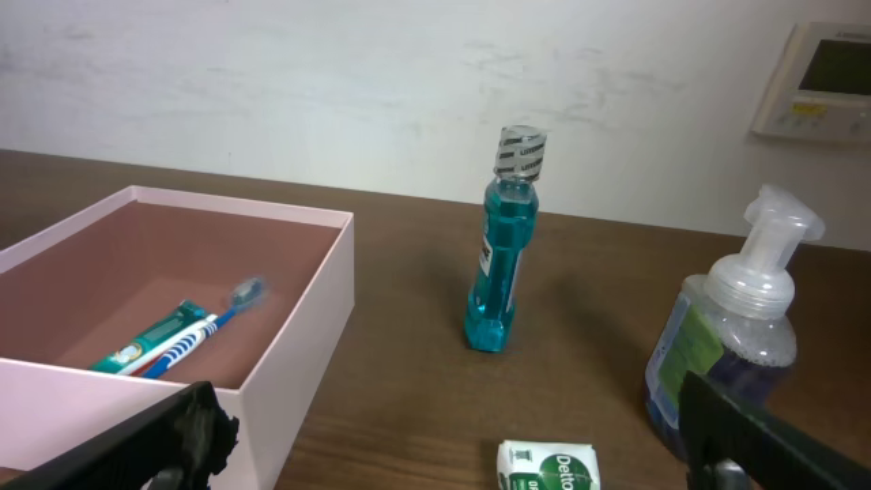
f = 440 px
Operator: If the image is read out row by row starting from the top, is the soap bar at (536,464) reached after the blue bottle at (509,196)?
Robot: yes
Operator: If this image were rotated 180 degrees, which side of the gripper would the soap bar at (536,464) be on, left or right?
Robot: left
